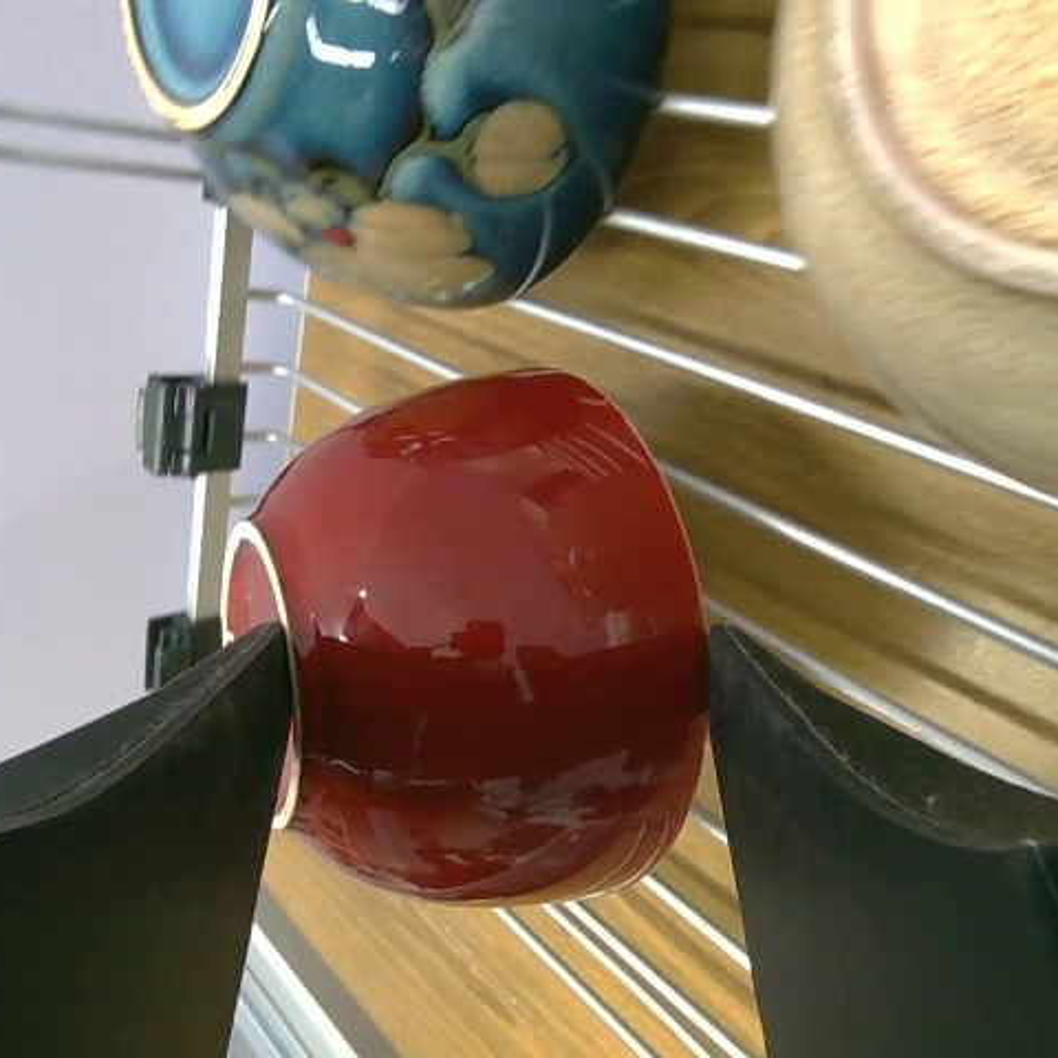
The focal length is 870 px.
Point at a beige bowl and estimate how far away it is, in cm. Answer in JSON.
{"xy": [1010, 170], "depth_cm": 7.8}
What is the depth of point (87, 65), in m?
0.296
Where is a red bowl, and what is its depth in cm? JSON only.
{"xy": [472, 563], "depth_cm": 13.1}
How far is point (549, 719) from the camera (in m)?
0.130
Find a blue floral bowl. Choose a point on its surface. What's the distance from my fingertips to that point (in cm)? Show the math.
Where the fingertips would meet: at (502, 648), depth ≈ 14.9 cm
Blue floral bowl: at (433, 148), depth ≈ 15.8 cm
Forward = object depth - fingertip depth = 15.8 - 14.9 = 0.9 cm
Right of the fingertips ≈ -1.3 cm
Down from the fingertips ≈ -9.1 cm
Total distance = sqrt(forward^2 + right^2 + down^2) = sqrt(0.9^2 + (-1.3)^2 + (-9.1)^2) = 9.2 cm
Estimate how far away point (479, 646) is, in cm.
12.8
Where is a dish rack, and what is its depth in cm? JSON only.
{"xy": [662, 997], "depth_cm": 27.0}
